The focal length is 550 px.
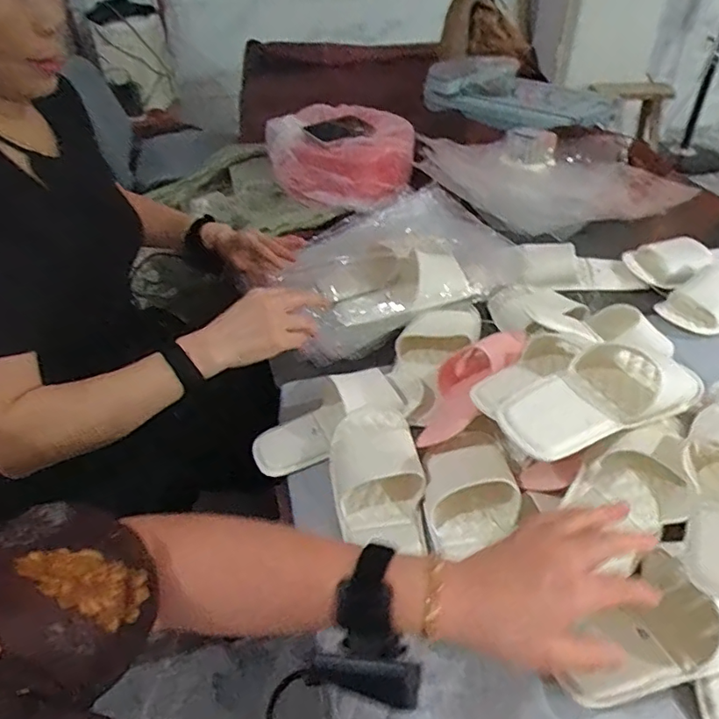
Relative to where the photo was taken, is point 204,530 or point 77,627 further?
point 204,530

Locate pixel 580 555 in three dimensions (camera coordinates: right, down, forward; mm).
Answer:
(146, 130, 365)

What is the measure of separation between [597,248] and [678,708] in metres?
0.82

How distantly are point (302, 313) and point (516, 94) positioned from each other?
1224mm

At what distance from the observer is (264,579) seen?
0.37m

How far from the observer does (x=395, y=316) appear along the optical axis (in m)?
0.83

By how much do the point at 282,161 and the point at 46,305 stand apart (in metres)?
0.54

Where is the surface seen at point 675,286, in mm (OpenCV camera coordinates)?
(506, -117, 884)

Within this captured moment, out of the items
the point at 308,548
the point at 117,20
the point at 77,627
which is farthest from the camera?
the point at 117,20

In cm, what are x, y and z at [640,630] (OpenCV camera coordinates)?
(24.4, 23.5, 47.9)

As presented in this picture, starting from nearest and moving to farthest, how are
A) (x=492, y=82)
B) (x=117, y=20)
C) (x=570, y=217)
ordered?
1. (x=570, y=217)
2. (x=492, y=82)
3. (x=117, y=20)

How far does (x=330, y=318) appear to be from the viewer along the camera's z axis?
0.79 meters

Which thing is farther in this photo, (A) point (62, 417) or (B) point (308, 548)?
(A) point (62, 417)

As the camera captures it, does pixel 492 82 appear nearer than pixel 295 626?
No

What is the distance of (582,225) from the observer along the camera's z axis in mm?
1034

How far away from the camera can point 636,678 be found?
44.9 centimetres

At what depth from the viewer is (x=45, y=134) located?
74.1 cm

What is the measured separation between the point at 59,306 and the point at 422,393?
0.73m

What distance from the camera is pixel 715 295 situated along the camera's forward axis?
86.3 cm

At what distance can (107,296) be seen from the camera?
1.05m

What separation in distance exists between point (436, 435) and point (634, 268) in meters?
0.52

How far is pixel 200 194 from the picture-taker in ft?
4.57

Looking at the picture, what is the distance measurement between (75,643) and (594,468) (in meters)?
0.45
